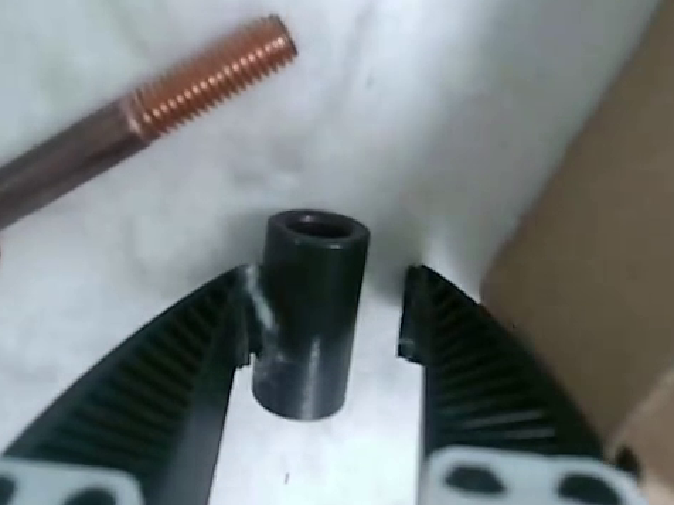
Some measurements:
> The copper bolt near (x=89, y=150) is how far from the black sleeve near (x=313, y=311) (inches)? Roughly is fine.
2
> Estimate how far from the lens the black sleeve near (x=313, y=311) is. Report lengths in inches. Roughly is fine.
5
